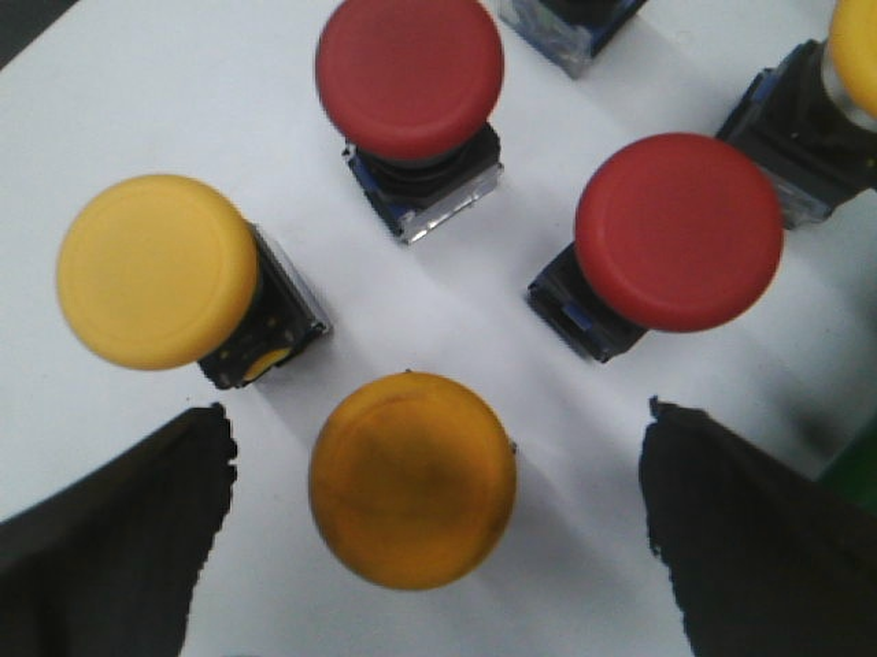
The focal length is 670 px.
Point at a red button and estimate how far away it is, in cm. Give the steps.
Pixel: (677, 218)
Edge pixels: (576, 232), (781, 232)
Apparent size = 781 - 576 = 205 px
Real size ~ 3.8 cm
Depth = focal length * real size / apparent size = 670 * 3.8 / 205 = 12.4 cm
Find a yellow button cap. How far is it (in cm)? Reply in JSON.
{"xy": [854, 23], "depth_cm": 13.0}
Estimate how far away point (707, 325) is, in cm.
12.6
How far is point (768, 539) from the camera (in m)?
0.079
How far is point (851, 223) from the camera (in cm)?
20.0
